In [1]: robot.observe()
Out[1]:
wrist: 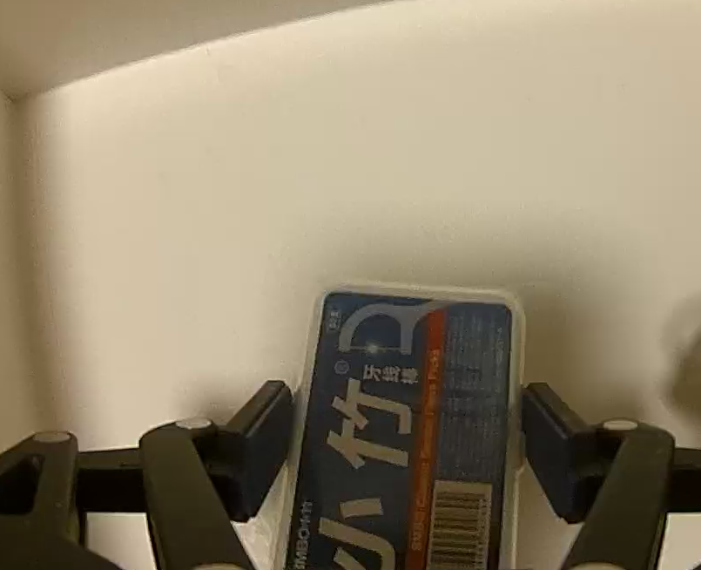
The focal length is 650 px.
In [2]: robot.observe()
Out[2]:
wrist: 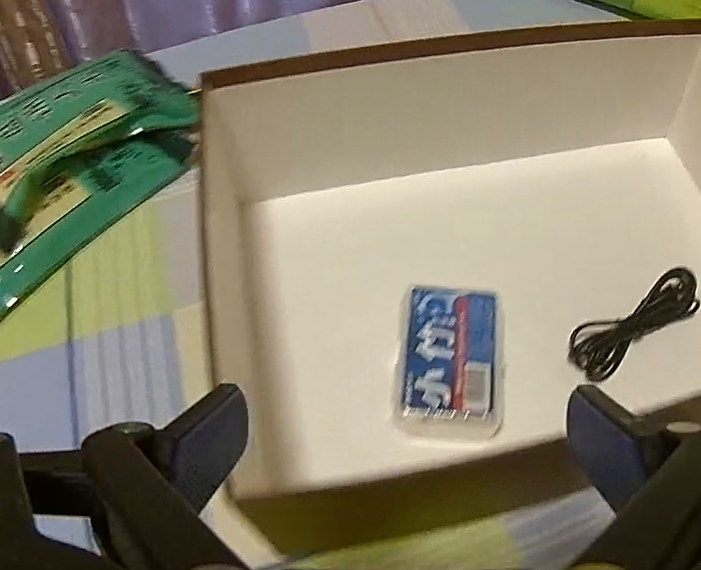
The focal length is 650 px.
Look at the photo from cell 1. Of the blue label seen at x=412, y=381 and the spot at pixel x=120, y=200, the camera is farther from the spot at pixel x=120, y=200.
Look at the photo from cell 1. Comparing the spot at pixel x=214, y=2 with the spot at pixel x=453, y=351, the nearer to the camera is the spot at pixel x=453, y=351.
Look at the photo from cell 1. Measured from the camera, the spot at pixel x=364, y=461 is 14 cm away.
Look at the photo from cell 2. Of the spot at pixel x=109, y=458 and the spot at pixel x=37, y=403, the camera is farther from the spot at pixel x=37, y=403.
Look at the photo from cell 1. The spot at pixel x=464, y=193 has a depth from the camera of 21 cm.
